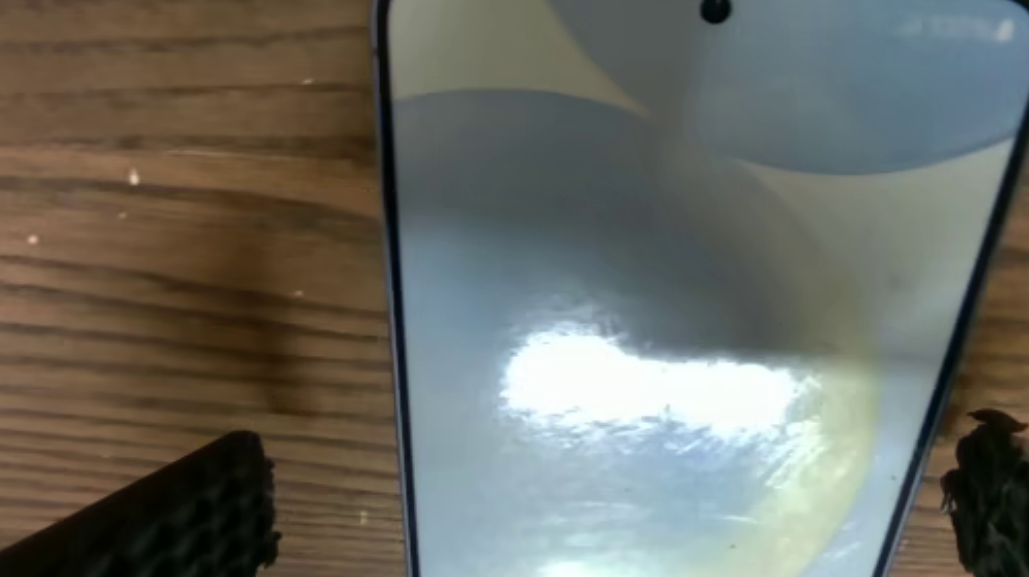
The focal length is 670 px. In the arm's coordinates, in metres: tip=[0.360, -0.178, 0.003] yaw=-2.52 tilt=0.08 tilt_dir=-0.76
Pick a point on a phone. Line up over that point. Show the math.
Phone: at (708, 137)
Where the gripper would land: (587, 452)
Offset right in the picture ≈ 0.015 m
Offset up in the picture ≈ 0.048 m
Picture right, in the arm's axes = (cos(yaw), sin(yaw)) = (cos(-2.52), sin(-2.52)) = (-0.813, -0.582)
Picture up, in the arm's axes = (-sin(yaw), cos(yaw)) = (0.582, -0.813)
Move = offset right * picture right + offset up * picture up = 0.015 * (-0.813, -0.582) + 0.048 * (0.582, -0.813) = (0.016, -0.048) m
Goal = tip + move = (0.360, -0.178) + (0.016, -0.048) = (0.376, -0.226) m
Length of the move = sqrt(0.016^2 + (-0.048)^2) = 0.051 m
Lined up before the move (within 0.02 m)? 0.051 >= 0.02, so no
